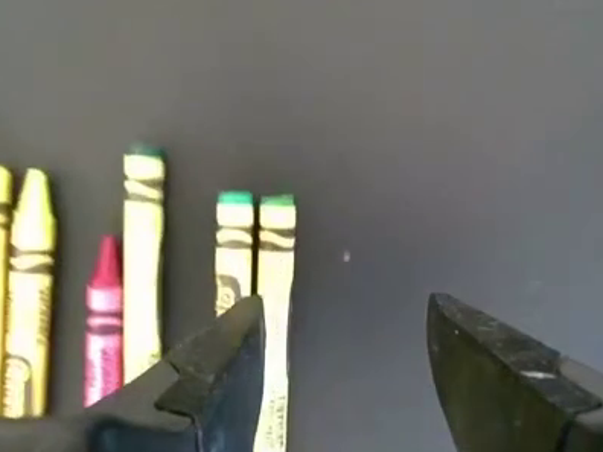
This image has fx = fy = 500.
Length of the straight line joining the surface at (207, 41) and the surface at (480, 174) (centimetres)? 7.6 centimetres.
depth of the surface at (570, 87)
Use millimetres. 127 millimetres.
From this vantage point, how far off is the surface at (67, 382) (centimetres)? 12.6 centimetres.
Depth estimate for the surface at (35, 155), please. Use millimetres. 120 millimetres.
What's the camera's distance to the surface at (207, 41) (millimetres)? 120 millimetres.
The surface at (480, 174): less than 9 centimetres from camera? No.
